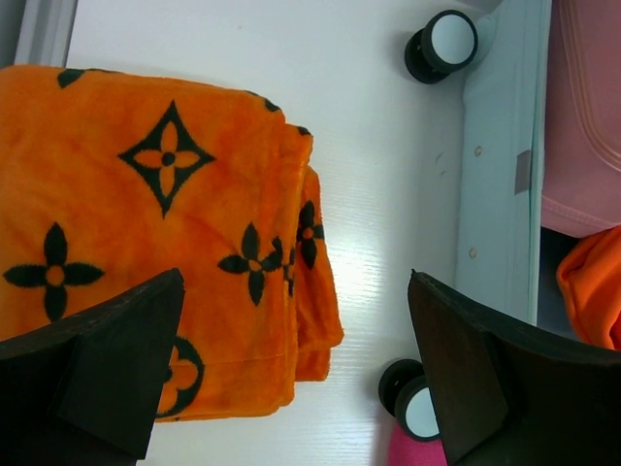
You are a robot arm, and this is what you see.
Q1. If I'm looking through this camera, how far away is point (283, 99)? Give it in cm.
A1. approx. 35.7 centimetres

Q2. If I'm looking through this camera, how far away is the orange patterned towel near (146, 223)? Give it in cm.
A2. approx. 25.7 centimetres

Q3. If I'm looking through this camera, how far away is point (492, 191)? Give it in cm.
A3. approx. 32.5 centimetres

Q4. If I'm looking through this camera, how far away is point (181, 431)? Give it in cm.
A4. approx. 30.6 centimetres

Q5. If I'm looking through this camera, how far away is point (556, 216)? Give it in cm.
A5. approx. 32.9 centimetres

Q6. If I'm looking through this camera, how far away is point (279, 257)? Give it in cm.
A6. approx. 28.8 centimetres

